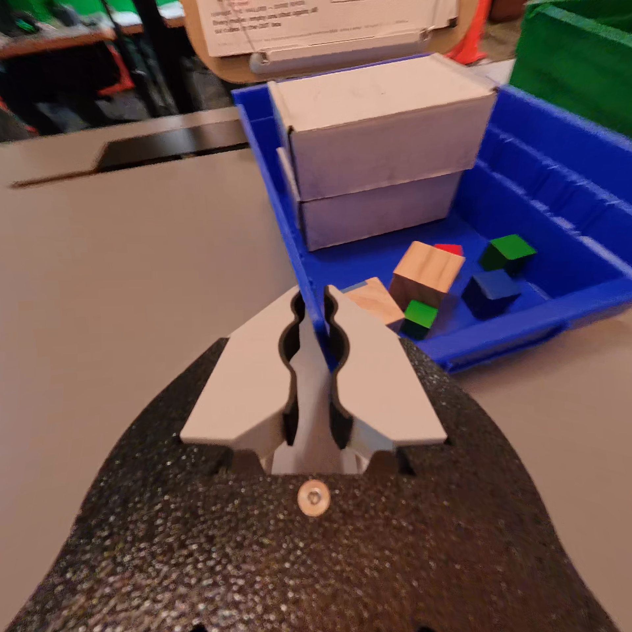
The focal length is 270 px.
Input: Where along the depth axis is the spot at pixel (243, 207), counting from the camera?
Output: Approximately 32.6 centimeters.
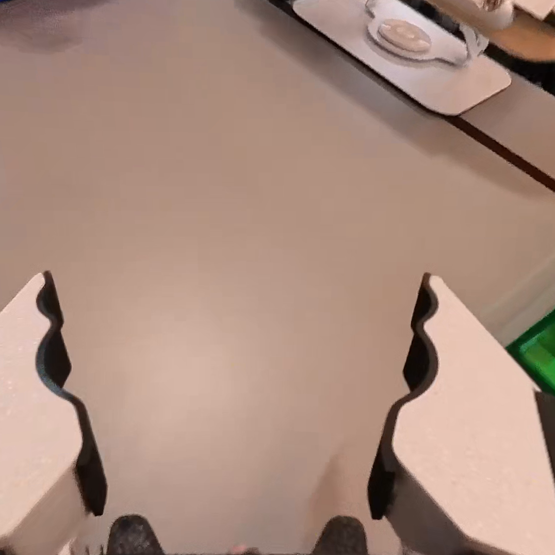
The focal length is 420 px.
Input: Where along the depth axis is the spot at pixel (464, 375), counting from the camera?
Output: Approximately 8.9 centimeters.
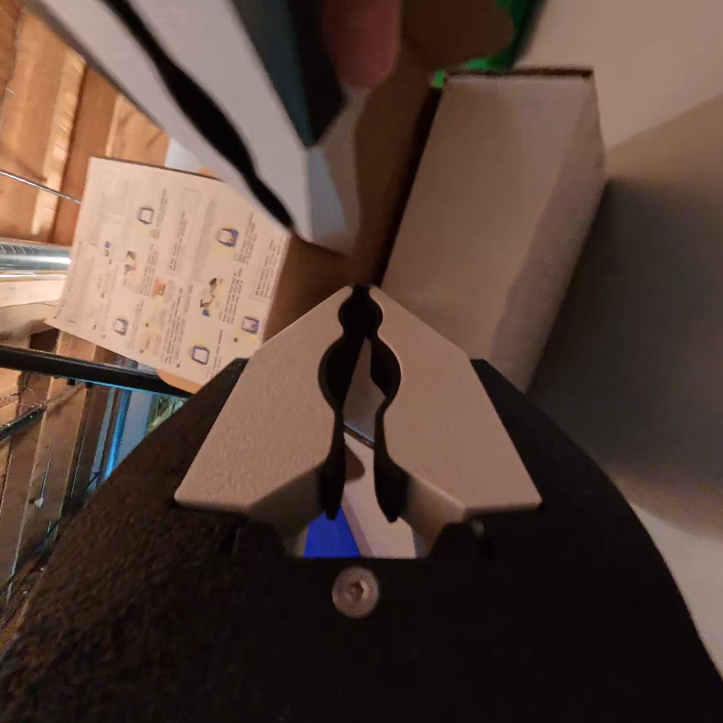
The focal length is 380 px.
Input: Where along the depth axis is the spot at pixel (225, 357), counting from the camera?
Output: Approximately 55.0 centimeters.
